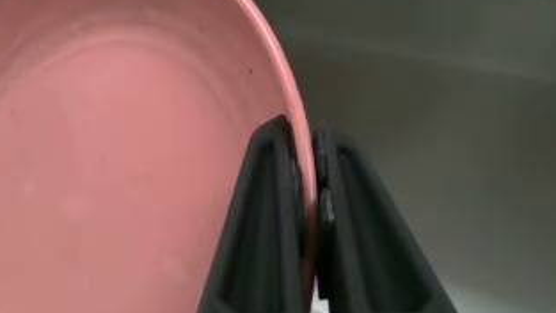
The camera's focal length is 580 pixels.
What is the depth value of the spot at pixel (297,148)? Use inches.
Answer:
Approx. 4.2 inches.
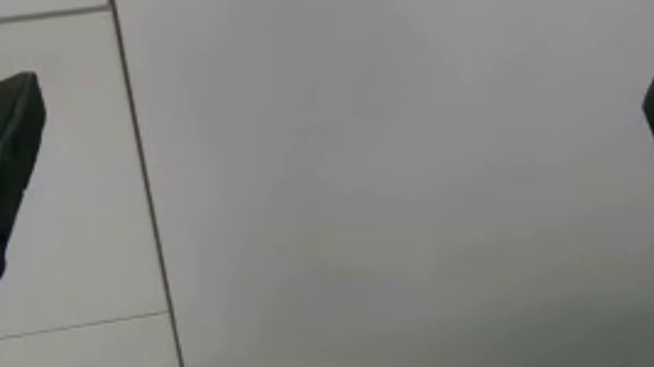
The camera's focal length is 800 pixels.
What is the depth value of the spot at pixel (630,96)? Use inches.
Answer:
Approx. 16.7 inches.
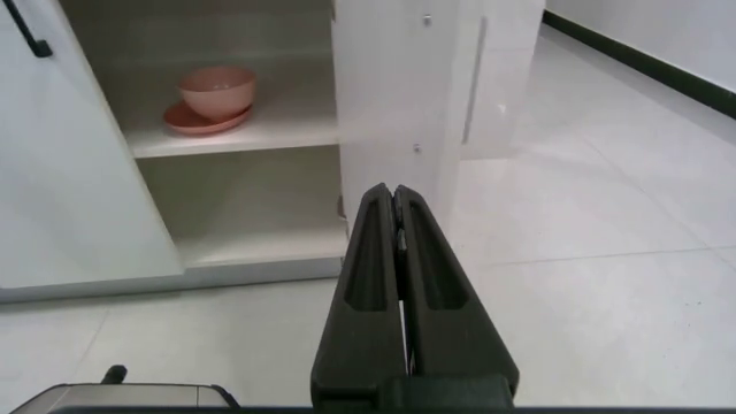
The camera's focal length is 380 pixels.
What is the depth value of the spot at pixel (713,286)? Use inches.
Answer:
Approx. 34.7 inches.
